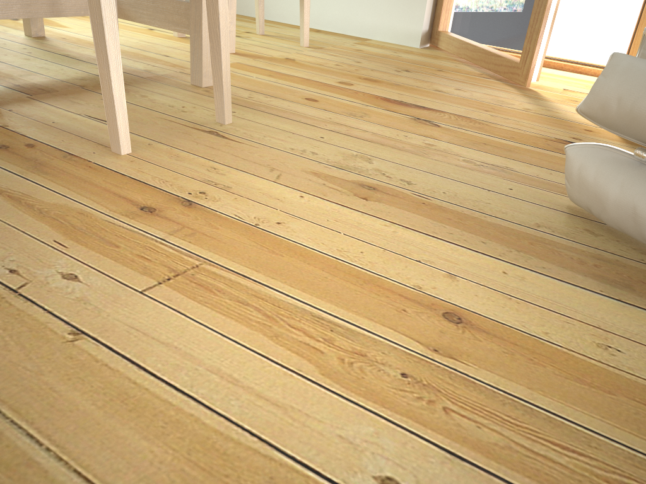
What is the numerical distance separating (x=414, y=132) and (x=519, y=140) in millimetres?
290

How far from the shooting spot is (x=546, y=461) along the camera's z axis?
21.2 inches

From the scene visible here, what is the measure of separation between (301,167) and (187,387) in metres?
0.67

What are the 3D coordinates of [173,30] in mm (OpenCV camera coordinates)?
(-457, -597, 1713)

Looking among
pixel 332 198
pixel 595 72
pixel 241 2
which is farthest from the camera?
pixel 241 2

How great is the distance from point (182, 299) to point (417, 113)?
3.73 feet

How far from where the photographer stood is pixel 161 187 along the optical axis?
1.02m

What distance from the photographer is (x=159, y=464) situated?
0.49m

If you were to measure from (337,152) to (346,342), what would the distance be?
0.68 meters

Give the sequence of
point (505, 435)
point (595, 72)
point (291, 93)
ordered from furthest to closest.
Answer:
point (595, 72) → point (291, 93) → point (505, 435)

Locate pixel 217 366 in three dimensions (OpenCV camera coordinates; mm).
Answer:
(-116, 155, 612)

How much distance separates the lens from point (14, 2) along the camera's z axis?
1.63 meters

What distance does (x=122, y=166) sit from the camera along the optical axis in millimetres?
1091

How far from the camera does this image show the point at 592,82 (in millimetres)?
2431

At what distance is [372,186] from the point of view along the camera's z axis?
44.1 inches

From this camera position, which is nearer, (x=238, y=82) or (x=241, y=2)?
(x=238, y=82)

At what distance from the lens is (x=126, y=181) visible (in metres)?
1.03

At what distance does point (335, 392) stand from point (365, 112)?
1.15 m

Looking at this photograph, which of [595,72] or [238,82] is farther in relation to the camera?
[595,72]

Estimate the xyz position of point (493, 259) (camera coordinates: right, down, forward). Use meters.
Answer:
(0.27, 0.05, 0.89)

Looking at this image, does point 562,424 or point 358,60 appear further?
point 358,60

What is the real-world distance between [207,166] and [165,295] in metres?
0.47

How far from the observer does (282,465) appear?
0.50 m
